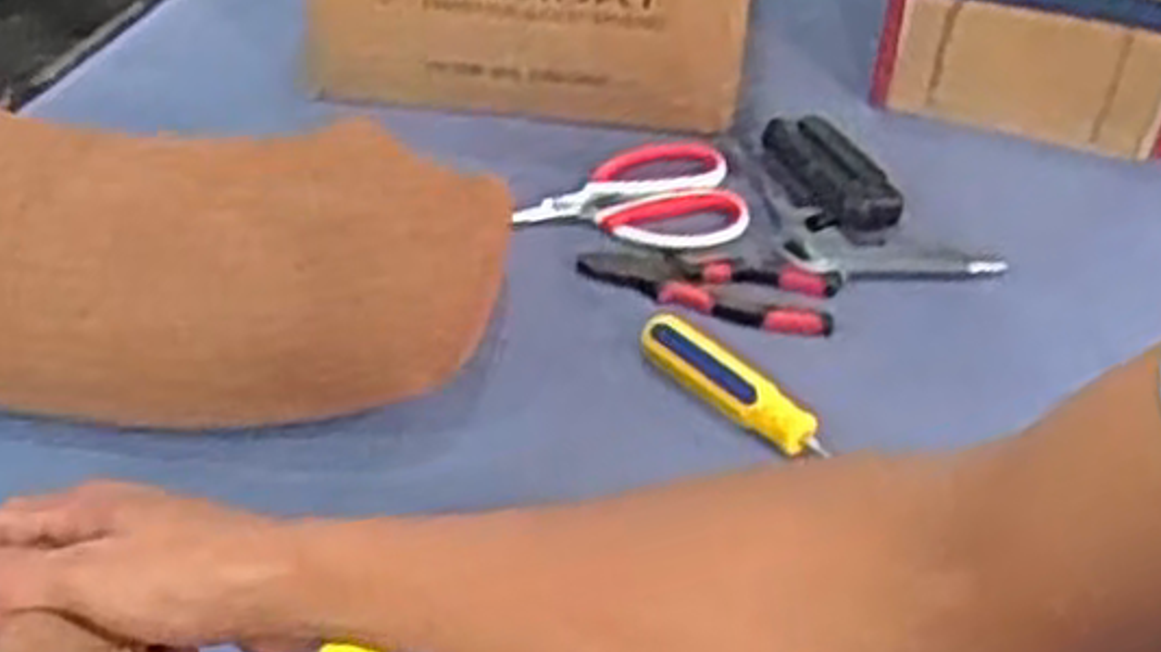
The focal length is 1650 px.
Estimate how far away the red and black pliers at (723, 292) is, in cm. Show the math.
Opposite edges: (578, 254), (833, 319)
True size parallel to the image plane: about 15.7 cm
Apparent size = sqrt((833 - 578)^2 + (319 - 254)^2) = 263 px
Depth = focal length * true size / apparent size = 1650 * 15.7 / 263 = 98.5 cm
